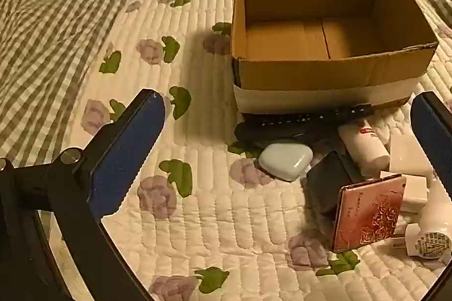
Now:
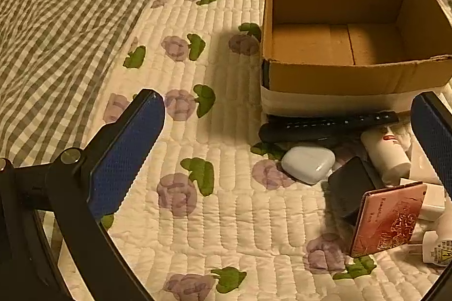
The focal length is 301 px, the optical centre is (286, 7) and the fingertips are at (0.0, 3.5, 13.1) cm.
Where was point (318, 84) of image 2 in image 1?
[292, 80]
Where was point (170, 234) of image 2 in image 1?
[153, 236]
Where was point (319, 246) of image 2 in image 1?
[300, 242]
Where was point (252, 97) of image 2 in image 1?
[228, 96]
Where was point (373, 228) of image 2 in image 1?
[353, 222]
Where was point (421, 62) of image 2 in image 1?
[393, 53]
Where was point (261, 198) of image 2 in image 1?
[239, 197]
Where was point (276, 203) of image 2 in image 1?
[255, 201]
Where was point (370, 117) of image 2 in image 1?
[345, 111]
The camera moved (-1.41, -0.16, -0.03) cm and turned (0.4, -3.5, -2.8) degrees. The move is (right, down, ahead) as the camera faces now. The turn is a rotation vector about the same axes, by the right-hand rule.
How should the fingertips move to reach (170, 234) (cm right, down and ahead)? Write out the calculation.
Same point in image 1: (153, 236)
Lens distortion: too large to triangulate
Estimated depth ≈ 20.0 cm
Right of the camera ≈ -10.5 cm
Down from the camera ≈ 20.6 cm
Offset = (right, down, depth) - fingertips = (-10.5, 20.6, 20.0) - (0.0, 3.5, 13.1) = (-10.5, 17.1, 6.9) cm
Is that point where the fingertips would close? no
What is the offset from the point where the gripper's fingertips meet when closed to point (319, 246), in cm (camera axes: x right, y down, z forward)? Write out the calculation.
Same point in image 1: (300, 242)
Lens distortion: too large to triangulate
Estimated depth ≈ 20.5 cm
Right of the camera ≈ 3.0 cm
Down from the camera ≈ 21.4 cm
Offset = (right, down, depth) - fingertips = (3.0, 21.4, 20.5) - (0.0, 3.5, 13.1) = (3.0, 17.9, 7.4) cm
Is that point where the fingertips would close? no
